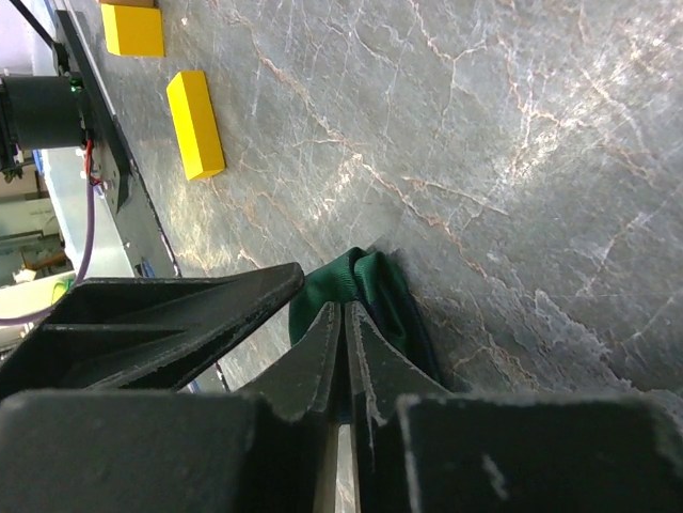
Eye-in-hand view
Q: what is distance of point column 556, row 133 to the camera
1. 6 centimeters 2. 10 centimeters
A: 2. 10 centimeters
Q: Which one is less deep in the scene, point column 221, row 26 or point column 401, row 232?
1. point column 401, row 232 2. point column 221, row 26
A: 1. point column 401, row 232
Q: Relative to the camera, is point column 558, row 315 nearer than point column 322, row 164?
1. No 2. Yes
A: 2. Yes
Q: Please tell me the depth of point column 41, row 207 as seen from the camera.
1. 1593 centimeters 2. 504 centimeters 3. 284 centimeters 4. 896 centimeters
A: 2. 504 centimeters
